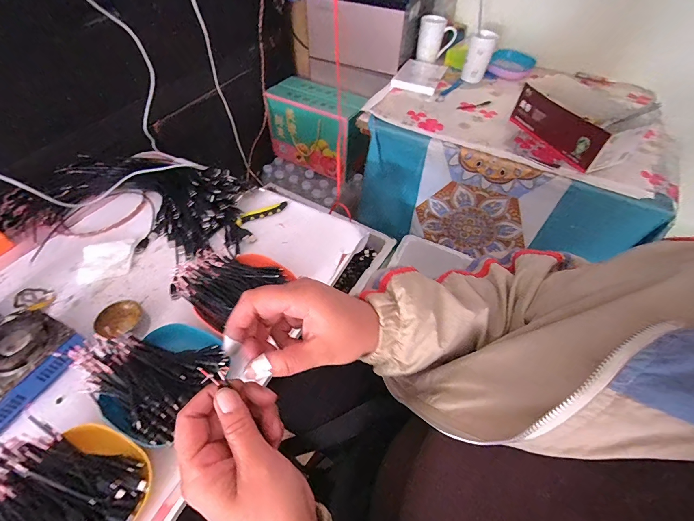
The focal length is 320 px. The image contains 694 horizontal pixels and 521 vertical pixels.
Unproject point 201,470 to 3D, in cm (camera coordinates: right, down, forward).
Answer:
(-9.2, 13.4, 20.7)

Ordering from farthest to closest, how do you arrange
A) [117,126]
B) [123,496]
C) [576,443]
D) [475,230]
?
[475,230] → [117,126] → [123,496] → [576,443]

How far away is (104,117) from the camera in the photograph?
68.6 cm

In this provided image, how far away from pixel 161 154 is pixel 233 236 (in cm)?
34.7

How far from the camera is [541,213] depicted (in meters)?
0.782

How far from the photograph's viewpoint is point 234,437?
8.71 inches

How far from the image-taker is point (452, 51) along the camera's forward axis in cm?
93.6

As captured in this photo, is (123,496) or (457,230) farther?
(457,230)

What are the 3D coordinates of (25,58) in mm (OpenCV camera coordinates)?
(-569, -358, 576)

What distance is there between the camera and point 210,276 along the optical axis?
486 millimetres

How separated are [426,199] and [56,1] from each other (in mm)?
844

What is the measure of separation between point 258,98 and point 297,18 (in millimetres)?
271

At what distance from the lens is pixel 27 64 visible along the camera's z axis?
58.1 centimetres

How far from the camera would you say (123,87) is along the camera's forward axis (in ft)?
2.213

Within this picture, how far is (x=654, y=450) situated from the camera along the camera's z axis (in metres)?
0.160

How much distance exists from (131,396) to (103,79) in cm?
63.3

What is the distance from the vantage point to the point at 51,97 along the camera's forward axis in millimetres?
621

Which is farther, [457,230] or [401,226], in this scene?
[401,226]

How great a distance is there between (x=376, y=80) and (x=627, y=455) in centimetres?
105.4

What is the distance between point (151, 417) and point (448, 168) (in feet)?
2.467

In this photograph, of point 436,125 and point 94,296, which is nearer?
point 94,296

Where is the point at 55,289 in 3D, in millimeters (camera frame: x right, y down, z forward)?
(-470, 46, 524)

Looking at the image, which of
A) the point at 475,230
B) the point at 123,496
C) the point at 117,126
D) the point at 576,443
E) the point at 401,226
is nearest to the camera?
the point at 576,443
